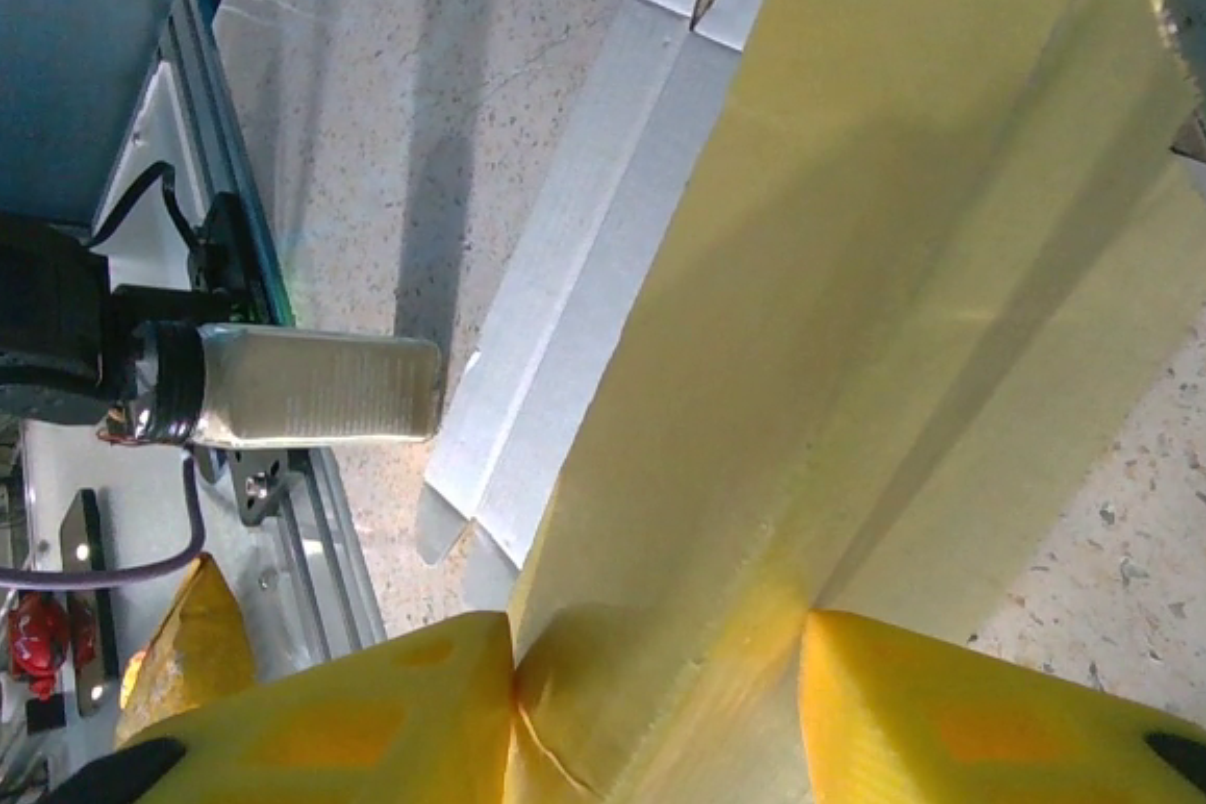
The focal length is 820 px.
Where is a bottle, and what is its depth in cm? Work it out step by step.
Position in the image: (213, 384)
Edge pixels: (130, 384), (438, 392)
Size in pixels = √((438 − 130)² + (392 − 384)²) = 308 px
Real size ≈ 10.8 cm
Depth = focal length × real size ÷ size in pixels = 820 × 10.8 ÷ 308 = 28.8 cm
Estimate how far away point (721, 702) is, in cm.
8.1
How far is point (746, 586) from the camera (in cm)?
7.1
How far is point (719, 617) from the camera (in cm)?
7.2
